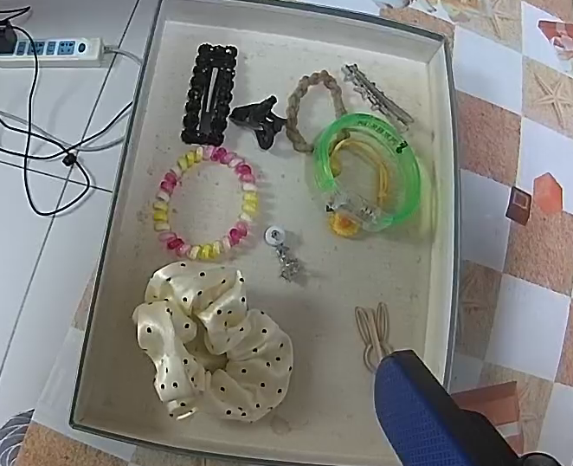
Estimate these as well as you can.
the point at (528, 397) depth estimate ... 34 cm
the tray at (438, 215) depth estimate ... 35 cm
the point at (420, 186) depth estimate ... 35 cm
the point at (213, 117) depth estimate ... 34 cm
